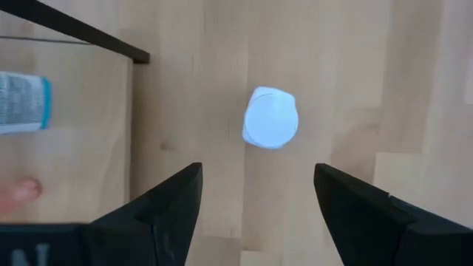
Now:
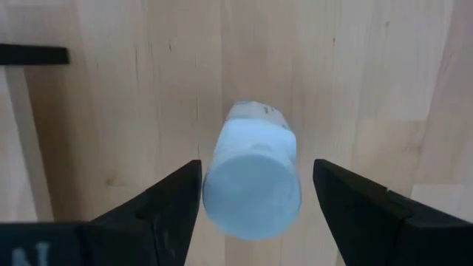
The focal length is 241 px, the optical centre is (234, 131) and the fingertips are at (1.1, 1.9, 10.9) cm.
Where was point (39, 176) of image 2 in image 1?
[129, 135]
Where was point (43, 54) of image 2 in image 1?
[141, 54]
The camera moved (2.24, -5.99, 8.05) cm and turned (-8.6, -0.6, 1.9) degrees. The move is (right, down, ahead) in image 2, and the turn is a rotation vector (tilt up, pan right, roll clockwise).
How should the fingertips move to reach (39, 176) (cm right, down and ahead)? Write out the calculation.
Match in image 1: (129, 135)
Lens distortion: small
Corrected for the turn = (129, 135) rotated by (8.6, 0.6, -1.9) degrees = (131, 102)
Shift in x = 131 − 39 = 92 px
Pixels from centre = 131 − 234 = -103 px
Depth = (focal length × move right − pixels from centre × move ahead) ÷ shift = (241 × 2.24 − (-103) × 8.05) ÷ 92 = (539.84 − (-829.15)) ÷ 92 = 1368.99 ÷ 92 = 14.9 cm
Right of the camera ≈ -12.3 cm
Down from the camera ≈ 2.9 cm
Offset = (right, down, depth) − fingertips = (-12.3, 2.9, 14.9) − (1.1, 1.9, 10.9) = (-13.4, 1.0, 4.0) cm
Would the fingertips close on that exact spot? no
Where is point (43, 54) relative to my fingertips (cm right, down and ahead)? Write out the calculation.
Match in image 1: (141, 54)
Lens distortion: small
Corrected for the turn = (141, 54) rotated by (8.6, 0.6, -1.9) degrees = (135, 16)
Shift in x = 135 − 43 = 92 px
Pixels from centre = 135 − 234 = -99 px
Depth = (focal length × move right − pixels from centre × move ahead) ÷ shift = (241 × 2.24 − (-99) × 8.05) ÷ 92 = (539.84 − (-796.95)) ÷ 92 = 1336.79 ÷ 92 = 14.5 cm
Right of the camera ≈ -11.7 cm
Down from the camera ≈ -4.8 cm
Offset = (right, down, depth) − fingertips = (-11.7, -4.8, 14.5) − (1.1, 1.9, 10.9) = (-12.8, -6.7, 3.6) cm
Would the fingertips close on that exact spot? no
